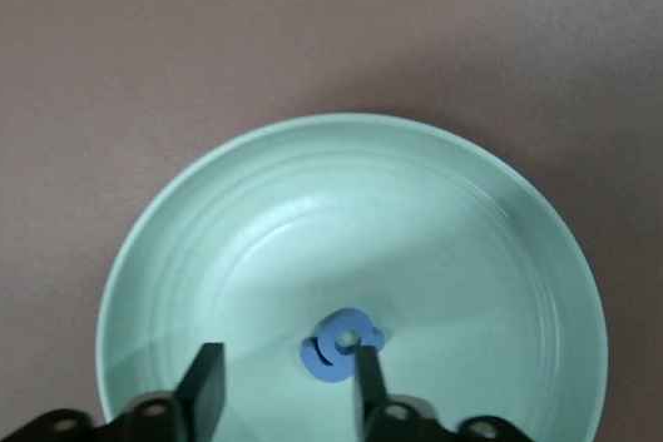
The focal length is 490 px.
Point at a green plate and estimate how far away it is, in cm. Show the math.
Location: (316, 215)
Edge pixels: (98, 328), (591, 279)
Size in pixels = sqrt((591 - 98)^2 + (328 - 279)^2) = 495 px
Real size: about 19.1 cm
Depth = focal length * real size / size in pixels = 490 * 19.1 / 495 = 18.9 cm
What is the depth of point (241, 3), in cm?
20.1
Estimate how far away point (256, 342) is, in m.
0.213
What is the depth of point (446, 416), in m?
0.213
